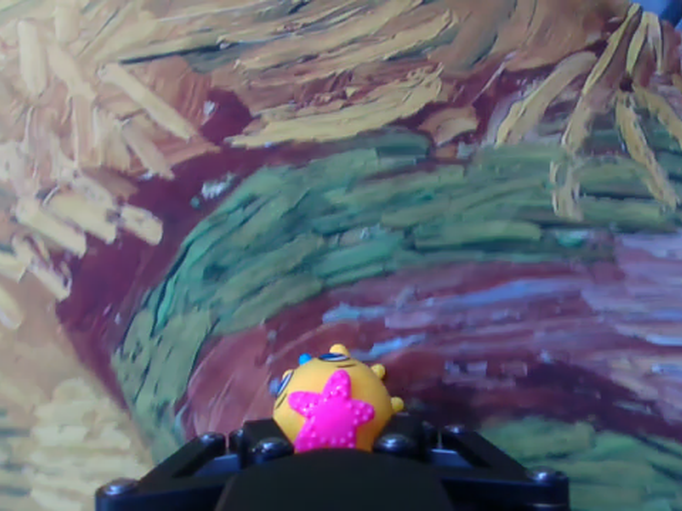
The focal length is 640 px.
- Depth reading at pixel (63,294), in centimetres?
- 31.1 centimetres
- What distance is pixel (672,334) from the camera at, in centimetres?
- 29.3 centimetres
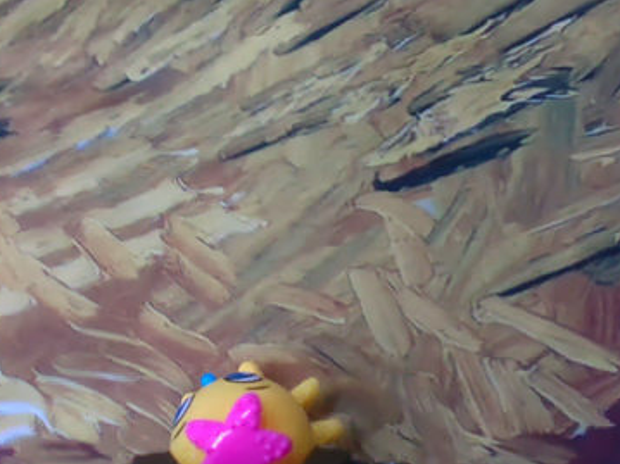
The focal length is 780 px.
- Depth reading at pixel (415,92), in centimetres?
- 31.9 centimetres
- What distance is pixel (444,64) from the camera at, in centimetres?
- 32.0 centimetres
